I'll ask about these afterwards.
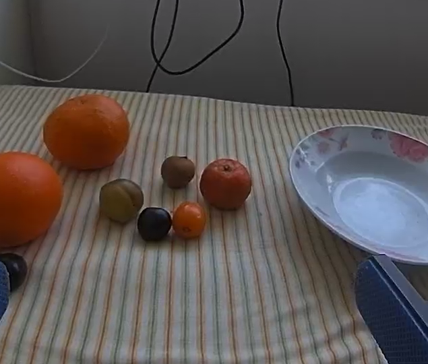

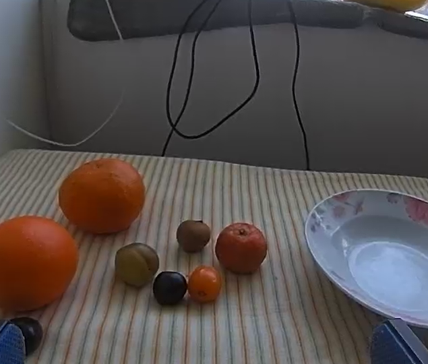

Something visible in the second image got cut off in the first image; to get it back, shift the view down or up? up
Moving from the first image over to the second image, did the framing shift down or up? up
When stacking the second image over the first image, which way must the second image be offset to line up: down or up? up
